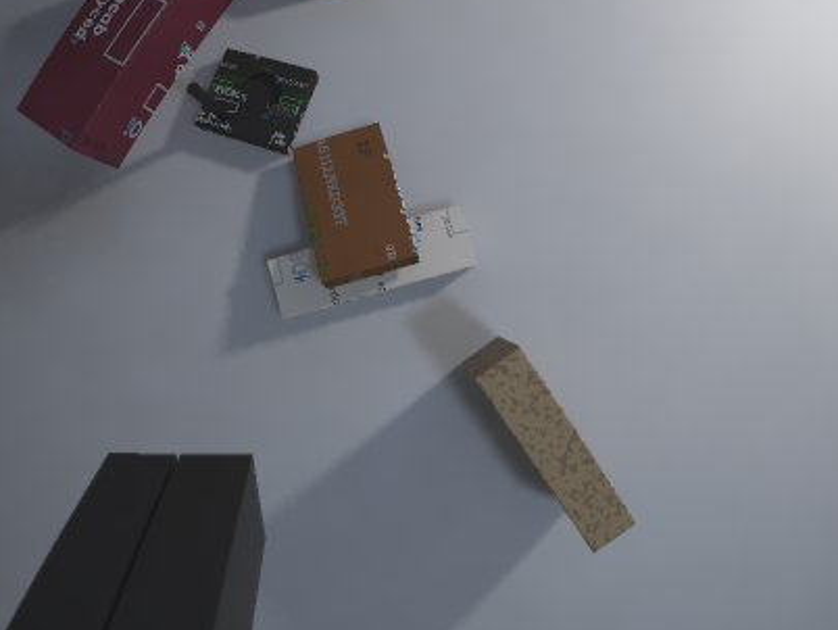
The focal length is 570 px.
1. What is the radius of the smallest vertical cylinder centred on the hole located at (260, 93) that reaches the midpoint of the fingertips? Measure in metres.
0.18 m
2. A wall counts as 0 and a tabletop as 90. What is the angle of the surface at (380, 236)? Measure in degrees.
75°
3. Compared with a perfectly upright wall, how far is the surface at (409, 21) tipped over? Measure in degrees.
90°
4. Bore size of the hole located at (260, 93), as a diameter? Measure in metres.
0.03 m
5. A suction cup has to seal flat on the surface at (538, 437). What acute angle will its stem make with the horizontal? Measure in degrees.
90°
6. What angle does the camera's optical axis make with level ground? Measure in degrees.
89°
